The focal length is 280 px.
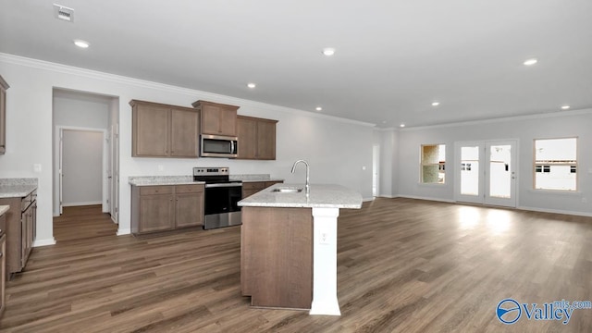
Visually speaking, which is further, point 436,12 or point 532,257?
point 532,257

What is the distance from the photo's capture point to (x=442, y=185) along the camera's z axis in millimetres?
9422

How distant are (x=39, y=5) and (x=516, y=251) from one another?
626 cm

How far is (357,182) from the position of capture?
29.1 feet

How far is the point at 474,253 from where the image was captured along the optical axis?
3828 millimetres

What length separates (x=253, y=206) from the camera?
239 cm

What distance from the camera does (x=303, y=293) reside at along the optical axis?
7.70ft

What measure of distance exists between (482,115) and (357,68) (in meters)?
5.46

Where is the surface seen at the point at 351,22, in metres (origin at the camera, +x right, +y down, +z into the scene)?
(0.56, -1.43, 2.78)

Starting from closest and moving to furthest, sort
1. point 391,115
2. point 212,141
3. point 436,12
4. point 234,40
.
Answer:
1. point 436,12
2. point 234,40
3. point 212,141
4. point 391,115

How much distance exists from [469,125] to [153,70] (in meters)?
8.86

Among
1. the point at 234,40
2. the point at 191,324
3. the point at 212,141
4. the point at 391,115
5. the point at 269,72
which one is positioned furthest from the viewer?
the point at 391,115

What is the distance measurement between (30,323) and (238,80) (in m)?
3.84

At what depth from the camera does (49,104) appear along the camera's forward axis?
403 cm

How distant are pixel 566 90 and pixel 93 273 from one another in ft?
25.9

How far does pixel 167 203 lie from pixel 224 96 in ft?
7.98

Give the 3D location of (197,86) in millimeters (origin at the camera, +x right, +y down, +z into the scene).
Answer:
(-1787, -1451, 5074)

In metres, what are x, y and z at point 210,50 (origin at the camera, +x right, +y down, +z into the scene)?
(-1.07, -1.45, 3.50)

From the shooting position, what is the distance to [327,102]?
6211mm

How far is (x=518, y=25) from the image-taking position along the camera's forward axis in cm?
279

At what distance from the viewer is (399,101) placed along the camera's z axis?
20.0ft

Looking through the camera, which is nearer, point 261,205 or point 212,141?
point 261,205

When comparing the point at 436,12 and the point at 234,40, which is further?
the point at 234,40
